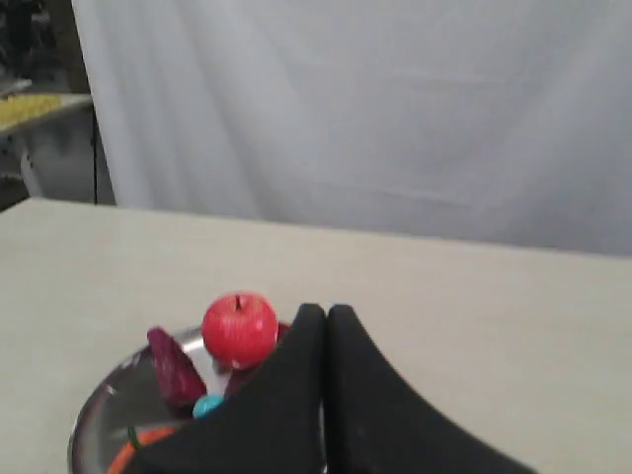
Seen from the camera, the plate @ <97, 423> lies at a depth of 18.5 in.
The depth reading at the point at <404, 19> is 36.2 in.
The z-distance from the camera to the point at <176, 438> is 2.4 in.
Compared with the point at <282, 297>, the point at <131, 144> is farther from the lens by 20.2 in.
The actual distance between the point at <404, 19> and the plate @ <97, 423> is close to 32.2 in.
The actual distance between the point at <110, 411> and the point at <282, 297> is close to 9.4 in.
